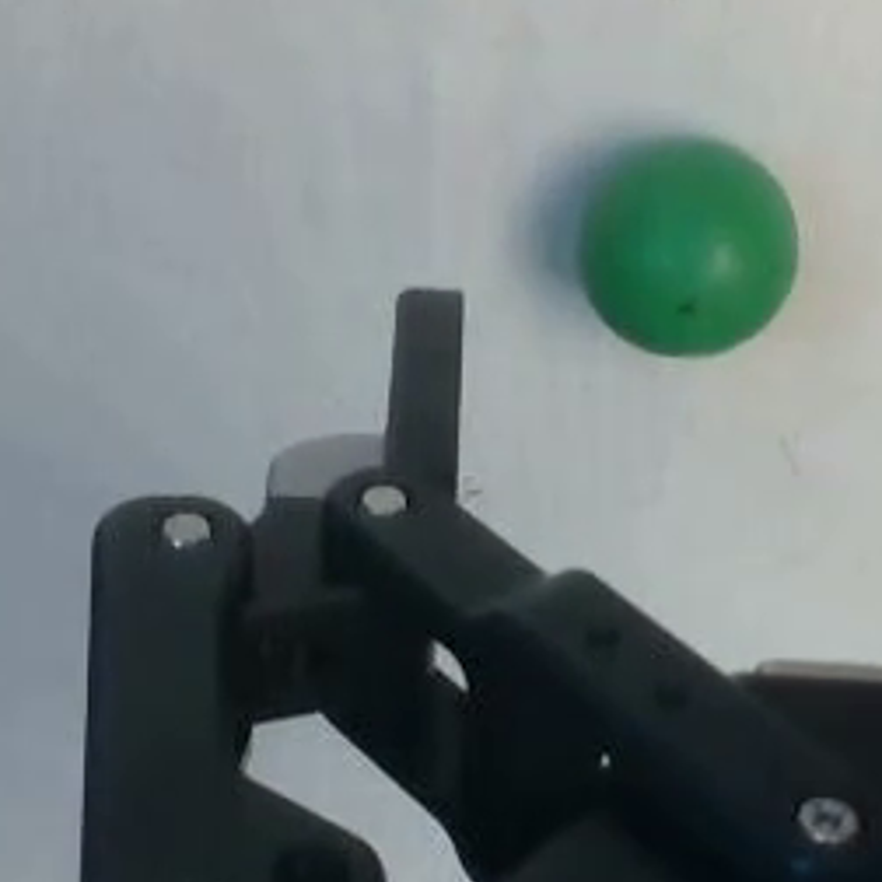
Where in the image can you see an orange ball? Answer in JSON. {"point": null}
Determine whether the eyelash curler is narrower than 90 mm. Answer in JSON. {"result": null}
